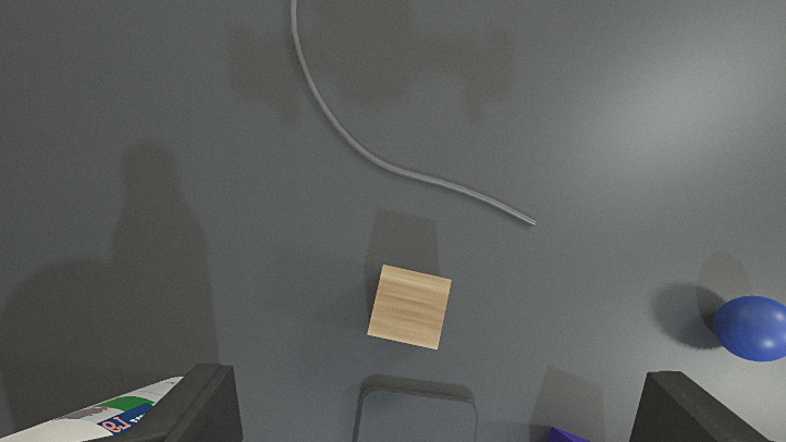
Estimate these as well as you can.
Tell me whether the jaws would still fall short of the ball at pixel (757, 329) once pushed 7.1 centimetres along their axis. yes
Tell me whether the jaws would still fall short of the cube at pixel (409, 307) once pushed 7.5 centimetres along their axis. yes
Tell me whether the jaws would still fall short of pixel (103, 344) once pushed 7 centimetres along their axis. yes
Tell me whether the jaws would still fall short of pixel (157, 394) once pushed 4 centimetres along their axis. yes
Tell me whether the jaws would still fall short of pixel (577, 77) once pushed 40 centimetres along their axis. no
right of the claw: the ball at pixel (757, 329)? yes
